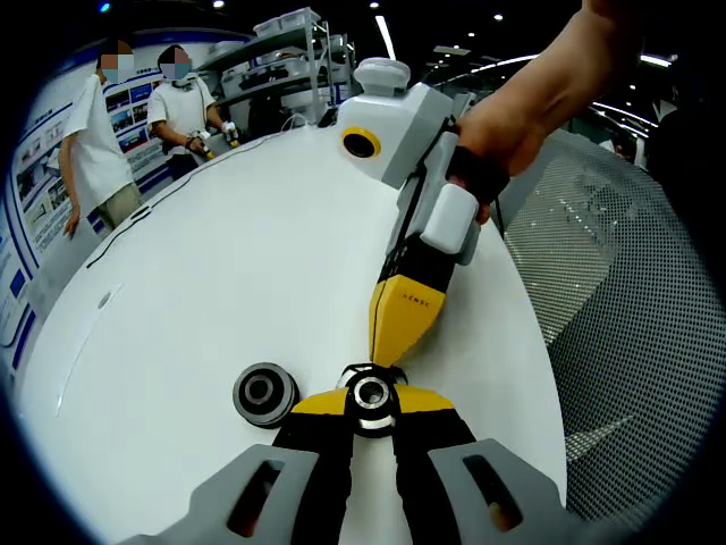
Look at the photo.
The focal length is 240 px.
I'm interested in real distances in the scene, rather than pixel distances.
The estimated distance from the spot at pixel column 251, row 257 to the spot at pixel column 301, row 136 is 37.8 inches.
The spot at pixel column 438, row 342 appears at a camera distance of 6.3 inches.
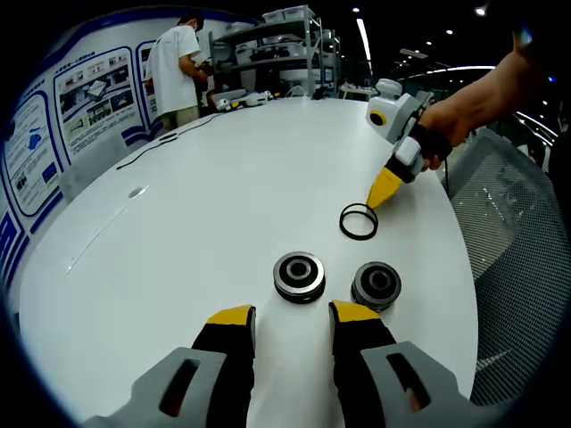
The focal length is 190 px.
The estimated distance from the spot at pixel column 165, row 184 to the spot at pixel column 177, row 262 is 9.1 inches.
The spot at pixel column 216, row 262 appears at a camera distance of 7.1 inches.
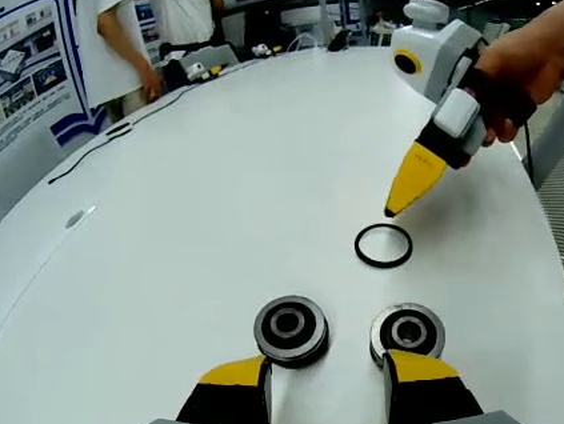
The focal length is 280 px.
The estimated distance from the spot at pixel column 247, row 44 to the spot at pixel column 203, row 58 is 48.3 inches.
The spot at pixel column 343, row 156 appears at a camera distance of 12.7 inches.
